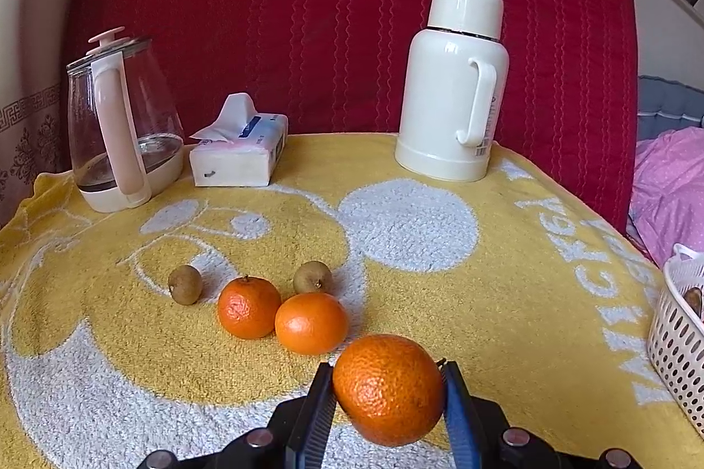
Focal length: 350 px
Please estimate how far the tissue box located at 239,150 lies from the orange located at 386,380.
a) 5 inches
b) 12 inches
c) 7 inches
b) 12 inches
